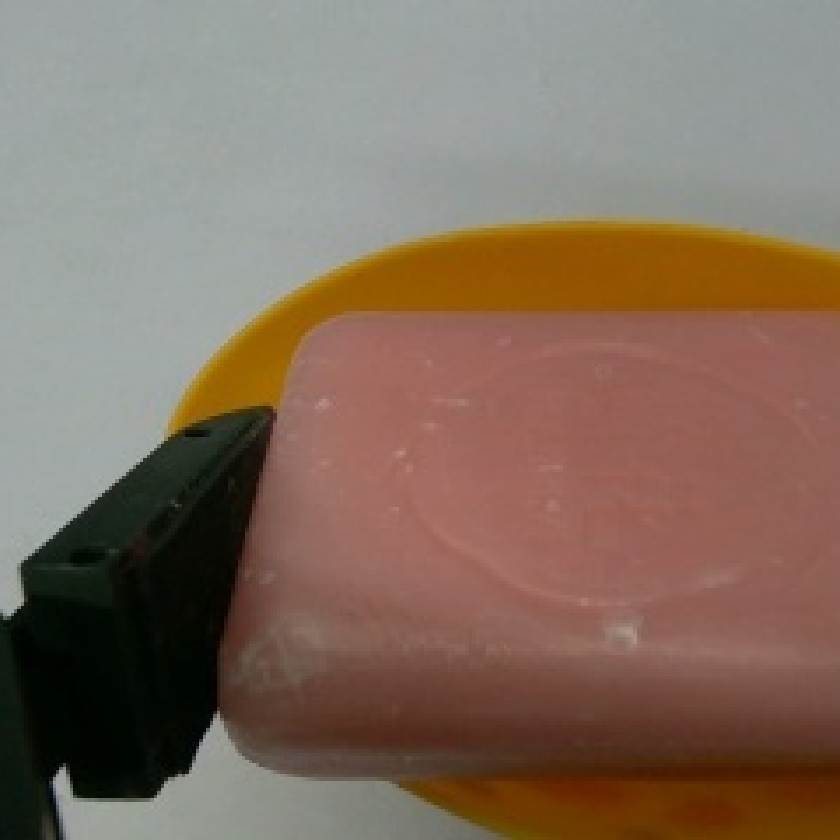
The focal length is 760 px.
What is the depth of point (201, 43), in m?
0.215
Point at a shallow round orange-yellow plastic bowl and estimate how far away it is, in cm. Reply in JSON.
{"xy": [558, 267], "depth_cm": 10.9}
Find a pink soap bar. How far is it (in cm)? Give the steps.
Location: (614, 558)
Endpoints: (617, 317), (622, 768)
Apparent span = sqrt((622 - 617)**2 + (768 - 317)**2) = 451 px
Physical span ~ 4.6 cm
Distance = focal length * physical span / apparent span = 760 * 4.6 / 451 = 7.8 cm
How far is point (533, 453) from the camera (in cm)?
7.7
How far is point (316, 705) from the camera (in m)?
0.066
